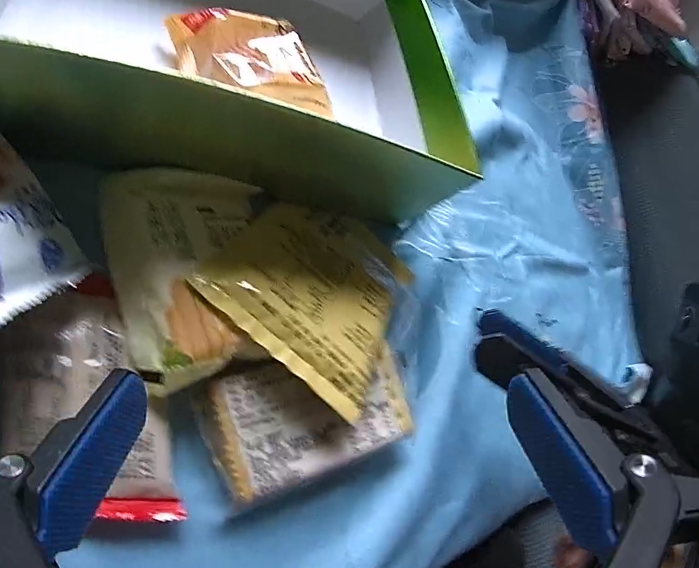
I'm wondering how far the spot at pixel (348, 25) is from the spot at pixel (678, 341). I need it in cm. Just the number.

34.0

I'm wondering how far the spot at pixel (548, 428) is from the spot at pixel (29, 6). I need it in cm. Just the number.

29.3

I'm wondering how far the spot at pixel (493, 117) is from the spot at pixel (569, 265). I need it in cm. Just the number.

21.4

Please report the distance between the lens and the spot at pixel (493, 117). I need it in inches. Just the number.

16.1

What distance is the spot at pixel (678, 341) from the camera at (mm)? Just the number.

197

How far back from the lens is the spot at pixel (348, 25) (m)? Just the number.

0.320

